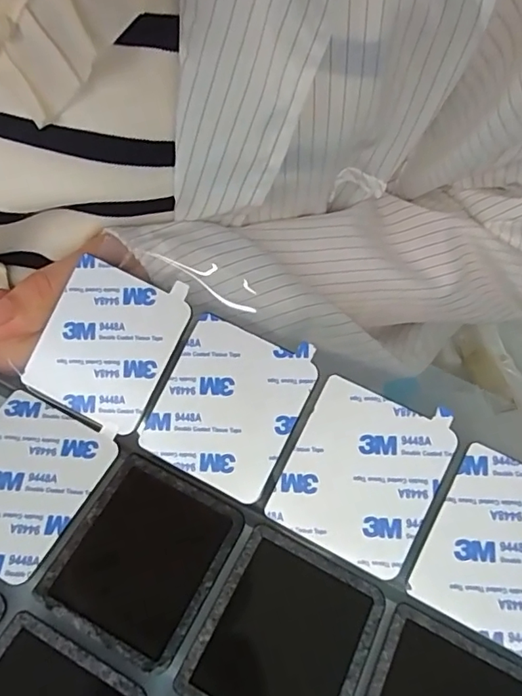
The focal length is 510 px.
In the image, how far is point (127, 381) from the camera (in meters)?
0.193

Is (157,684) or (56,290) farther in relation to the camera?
(56,290)

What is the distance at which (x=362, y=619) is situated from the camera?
0.163 metres

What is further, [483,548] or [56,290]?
[56,290]

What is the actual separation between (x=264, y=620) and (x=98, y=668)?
0.170 feet

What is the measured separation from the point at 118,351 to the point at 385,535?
117 millimetres

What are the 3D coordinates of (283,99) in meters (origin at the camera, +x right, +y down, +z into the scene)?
(0.007, -0.083, 0.174)

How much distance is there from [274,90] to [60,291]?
107 millimetres

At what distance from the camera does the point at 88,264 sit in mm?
199

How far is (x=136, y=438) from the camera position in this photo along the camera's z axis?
190 mm

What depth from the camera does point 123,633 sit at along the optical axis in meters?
0.159

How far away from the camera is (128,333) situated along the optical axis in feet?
0.640

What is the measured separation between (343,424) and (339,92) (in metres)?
0.118

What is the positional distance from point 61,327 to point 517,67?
7.61 inches

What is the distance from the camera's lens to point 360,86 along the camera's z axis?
0.603ft

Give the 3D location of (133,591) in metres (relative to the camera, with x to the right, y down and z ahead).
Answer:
(-0.042, 0.081, 0.169)

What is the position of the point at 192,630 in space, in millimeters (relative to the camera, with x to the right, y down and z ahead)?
(-21, 89, 159)

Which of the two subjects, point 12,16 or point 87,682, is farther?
point 12,16

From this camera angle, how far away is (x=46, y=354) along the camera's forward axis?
19.7cm

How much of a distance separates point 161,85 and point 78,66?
0.027 metres

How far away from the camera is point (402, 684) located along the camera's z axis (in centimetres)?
15.5
